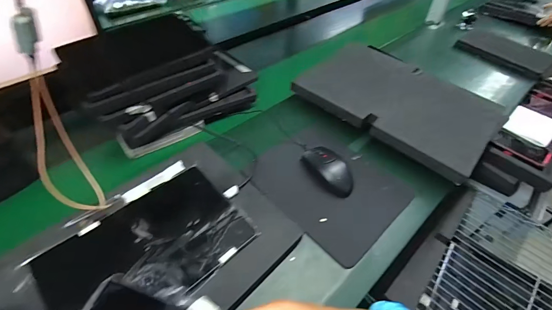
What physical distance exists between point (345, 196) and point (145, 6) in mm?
965

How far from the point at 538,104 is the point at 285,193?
0.955 m

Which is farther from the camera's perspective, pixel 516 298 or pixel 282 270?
pixel 516 298

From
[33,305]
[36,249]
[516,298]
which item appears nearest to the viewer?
[33,305]

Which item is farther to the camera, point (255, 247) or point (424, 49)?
point (424, 49)

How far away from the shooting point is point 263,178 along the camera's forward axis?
50.3cm

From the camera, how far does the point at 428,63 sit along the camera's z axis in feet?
3.310

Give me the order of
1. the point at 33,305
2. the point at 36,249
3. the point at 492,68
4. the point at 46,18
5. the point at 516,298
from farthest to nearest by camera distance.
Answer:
the point at 492,68 → the point at 516,298 → the point at 46,18 → the point at 36,249 → the point at 33,305

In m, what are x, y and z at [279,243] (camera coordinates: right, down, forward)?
(0.006, 0.135, 0.441)

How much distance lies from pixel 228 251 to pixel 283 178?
0.165 meters

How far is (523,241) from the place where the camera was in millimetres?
706

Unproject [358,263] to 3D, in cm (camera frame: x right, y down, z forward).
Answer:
(12.5, 16.4, 43.9)

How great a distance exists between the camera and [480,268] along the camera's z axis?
2.200 ft

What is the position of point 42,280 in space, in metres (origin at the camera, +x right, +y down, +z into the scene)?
(-0.290, 0.156, 0.360)

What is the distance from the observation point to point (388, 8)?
1.202 m

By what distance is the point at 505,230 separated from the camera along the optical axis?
730 mm

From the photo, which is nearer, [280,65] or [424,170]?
[424,170]

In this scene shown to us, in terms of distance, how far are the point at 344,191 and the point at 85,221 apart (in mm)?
413

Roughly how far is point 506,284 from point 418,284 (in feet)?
0.749

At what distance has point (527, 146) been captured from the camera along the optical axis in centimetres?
67.7

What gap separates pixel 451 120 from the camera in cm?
63.5

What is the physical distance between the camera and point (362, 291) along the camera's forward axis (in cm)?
41.1

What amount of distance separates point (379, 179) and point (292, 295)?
260 millimetres
